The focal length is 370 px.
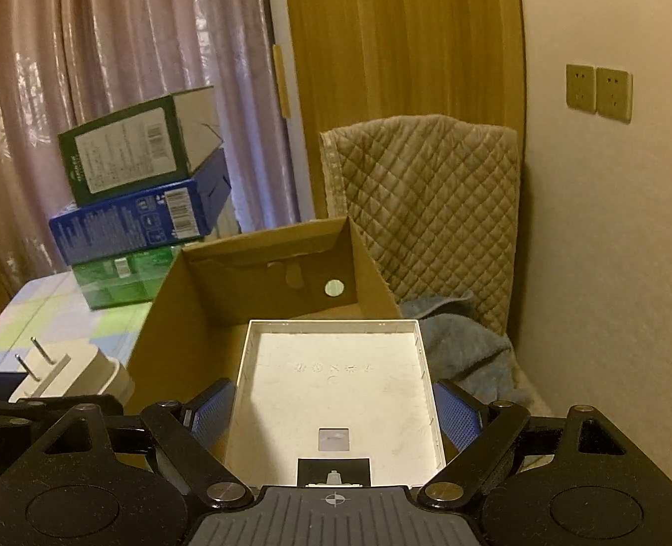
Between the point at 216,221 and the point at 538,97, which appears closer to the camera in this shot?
the point at 216,221

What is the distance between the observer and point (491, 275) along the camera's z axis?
2.614 feet

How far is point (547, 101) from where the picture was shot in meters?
0.640

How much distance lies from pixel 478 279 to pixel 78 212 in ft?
2.617

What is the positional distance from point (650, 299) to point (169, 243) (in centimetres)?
79.7

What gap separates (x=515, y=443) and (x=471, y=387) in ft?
2.123

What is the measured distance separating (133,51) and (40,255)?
1.106 m

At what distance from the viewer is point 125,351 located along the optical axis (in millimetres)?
471

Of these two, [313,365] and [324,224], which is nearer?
[313,365]

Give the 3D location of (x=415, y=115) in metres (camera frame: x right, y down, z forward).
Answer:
(0.159, -0.319, 0.696)

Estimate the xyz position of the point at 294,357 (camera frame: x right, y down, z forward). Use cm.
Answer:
(-1.8, 3.6, 15.8)

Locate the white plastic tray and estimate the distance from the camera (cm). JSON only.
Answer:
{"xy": [335, 397], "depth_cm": 14.3}

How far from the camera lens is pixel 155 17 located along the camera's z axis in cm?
110.4

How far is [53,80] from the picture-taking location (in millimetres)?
1102

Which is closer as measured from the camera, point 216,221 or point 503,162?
point 216,221

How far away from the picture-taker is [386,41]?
2.020ft

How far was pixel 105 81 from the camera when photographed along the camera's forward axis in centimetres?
116.3

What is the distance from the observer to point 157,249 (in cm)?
53.0
